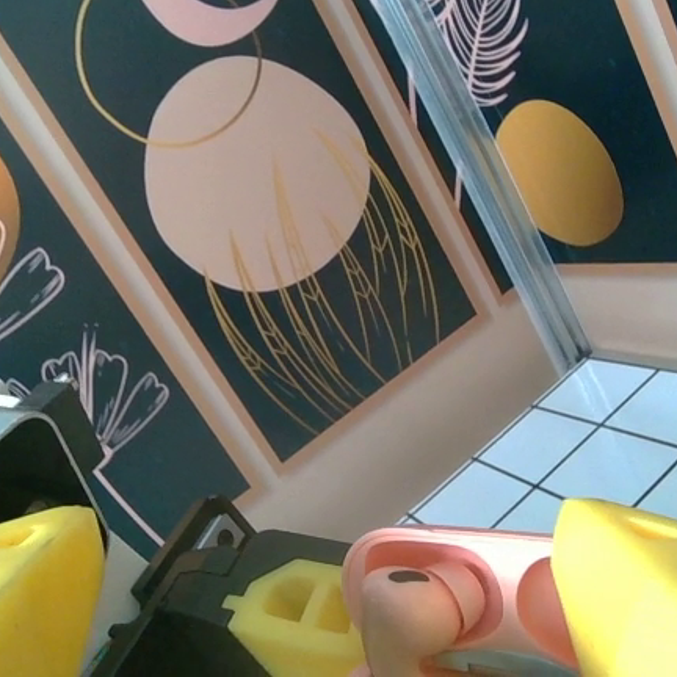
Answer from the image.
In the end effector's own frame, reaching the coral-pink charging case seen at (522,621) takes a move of 0.030 metres to the right, 0.014 metres down and 0.004 metres back.
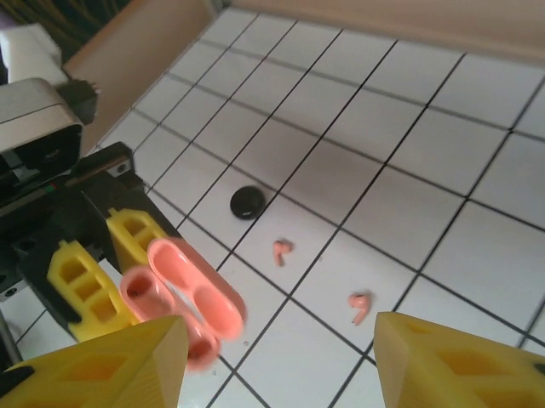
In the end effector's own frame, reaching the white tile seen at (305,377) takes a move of 0.031 metres to the right, 0.233 metres down and 0.158 metres forward.
